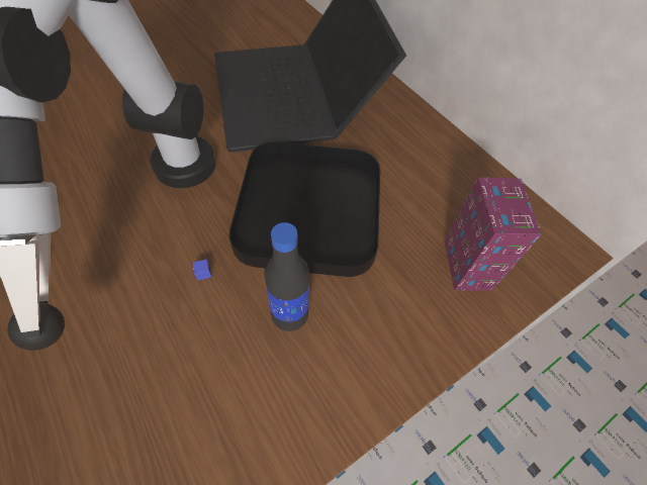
[request] what is the distance from camera to the laptop at (307, 79) minus the distance to the box at (490, 233)
[reply] 16.2 inches
[request] what depth is the cube at (201, 269) at
[reply] 26.0 inches
[request] Of the spot at (503, 471) and the spot at (81, 407), which is a longer way from the camera?
[reply] the spot at (503, 471)
[request] How long would a straight line from the laptop at (307, 79) to the bottle at (287, 280) be?
[reply] 25.0 inches
[request] The bottle at (287, 280) vs the spot at (229, 137), which is nearer the lens?
[reply] the bottle at (287, 280)
[request] Estimate depth: the spot at (117, 459).
[reply] 20.8 inches
[request] Of the spot at (636, 75) and the spot at (300, 183), which one is farther from the camera?
[reply] the spot at (300, 183)
